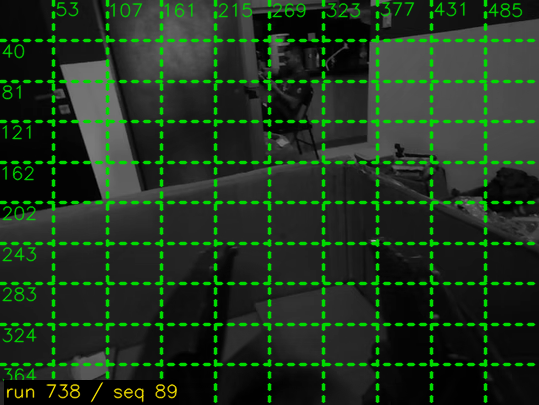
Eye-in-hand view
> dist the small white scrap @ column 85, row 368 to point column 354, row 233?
~424 mm
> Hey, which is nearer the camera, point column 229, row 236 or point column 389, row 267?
Point column 389, row 267, I think.
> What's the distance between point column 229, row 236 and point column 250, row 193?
~70 mm
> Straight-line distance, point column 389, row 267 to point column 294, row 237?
That's roughly 435 mm.
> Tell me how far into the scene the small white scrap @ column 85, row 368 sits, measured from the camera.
Its depth is about 471 mm.
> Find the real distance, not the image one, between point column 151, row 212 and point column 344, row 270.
I get 312 mm.
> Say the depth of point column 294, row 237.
I'd estimate 530 mm.
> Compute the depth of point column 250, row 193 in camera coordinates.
Roughly 493 mm.
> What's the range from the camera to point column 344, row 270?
It's 557 mm away.
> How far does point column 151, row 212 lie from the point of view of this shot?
466 mm or so.
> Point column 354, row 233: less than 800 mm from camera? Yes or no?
yes
